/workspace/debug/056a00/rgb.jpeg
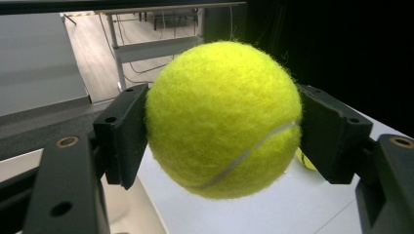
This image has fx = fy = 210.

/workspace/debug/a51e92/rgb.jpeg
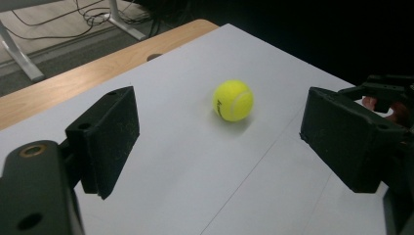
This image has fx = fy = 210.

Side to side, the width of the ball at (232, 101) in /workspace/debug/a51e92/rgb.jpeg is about 6.4 centimetres.
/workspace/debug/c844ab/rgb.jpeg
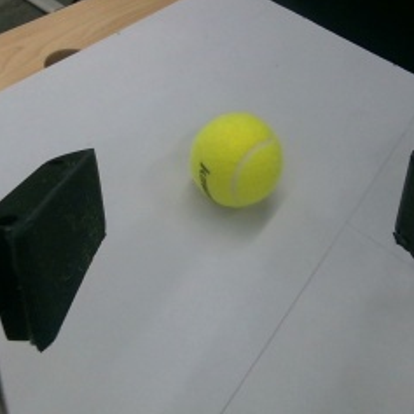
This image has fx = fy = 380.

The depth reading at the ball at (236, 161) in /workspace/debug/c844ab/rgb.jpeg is 24.5 centimetres.
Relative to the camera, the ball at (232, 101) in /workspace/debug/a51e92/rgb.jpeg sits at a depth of 32.0 centimetres.
